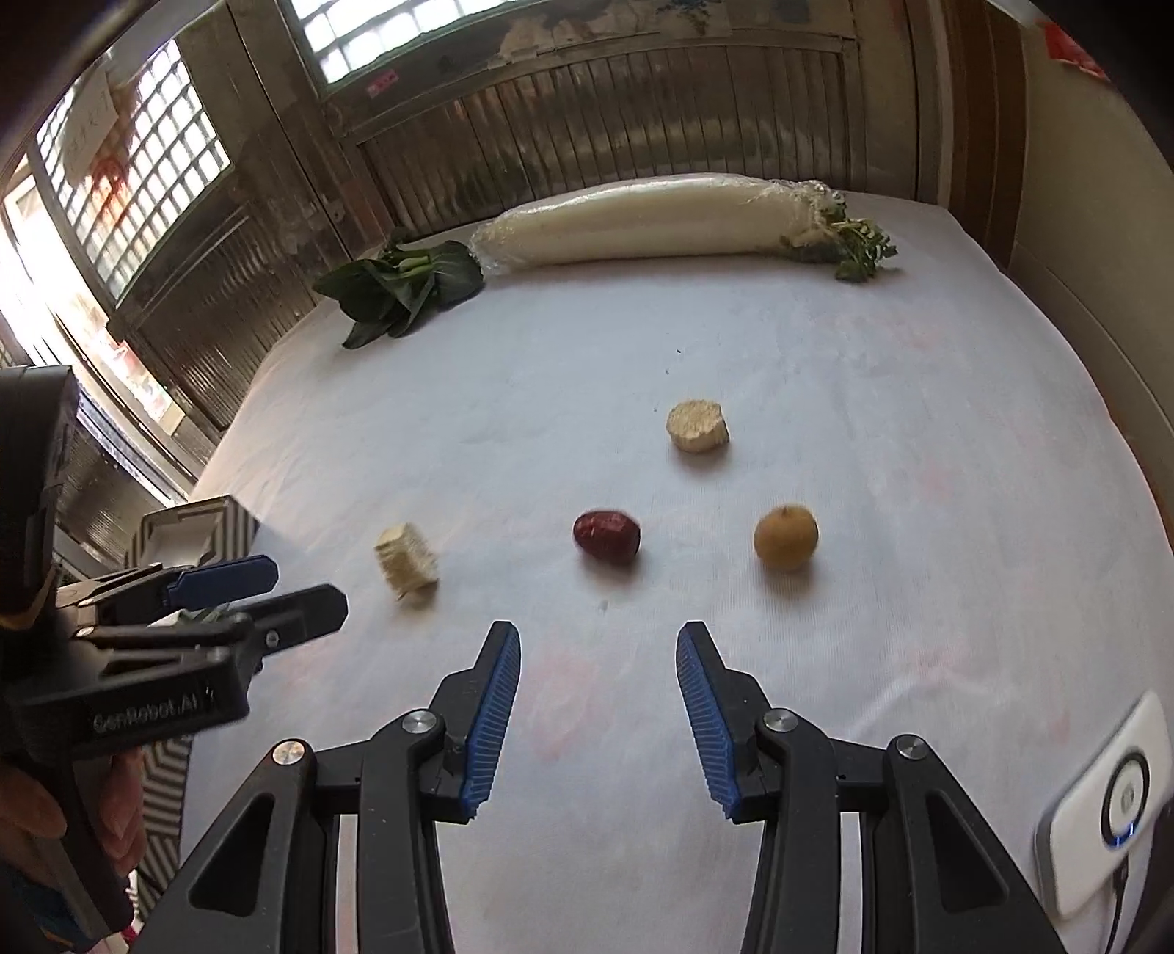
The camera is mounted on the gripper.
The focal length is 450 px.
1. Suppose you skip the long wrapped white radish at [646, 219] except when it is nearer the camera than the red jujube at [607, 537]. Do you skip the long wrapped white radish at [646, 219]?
Yes
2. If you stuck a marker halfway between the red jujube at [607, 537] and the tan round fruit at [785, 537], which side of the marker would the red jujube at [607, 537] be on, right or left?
Left
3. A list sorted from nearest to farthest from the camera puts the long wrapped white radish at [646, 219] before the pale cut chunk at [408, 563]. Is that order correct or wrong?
Wrong
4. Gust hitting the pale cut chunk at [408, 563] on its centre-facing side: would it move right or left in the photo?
Left
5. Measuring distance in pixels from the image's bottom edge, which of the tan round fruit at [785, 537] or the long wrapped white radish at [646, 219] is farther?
The long wrapped white radish
